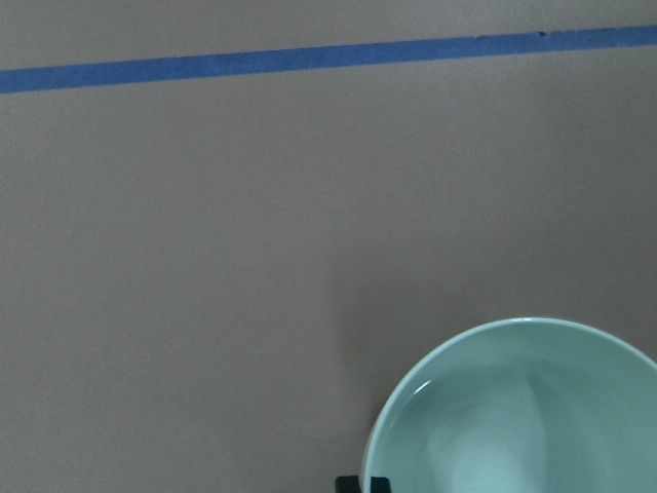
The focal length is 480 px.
Looking through the camera, point (635,230) is about 0.203 m away.
When point (461,24) and point (331,405) are compared by distance to the camera, the closer is point (331,405).
From the viewpoint, point (585,50) is farther than point (14,425) by approximately 0.046 m.
Seen from the camera, point (110,366) lies at a depth of 0.175 m.
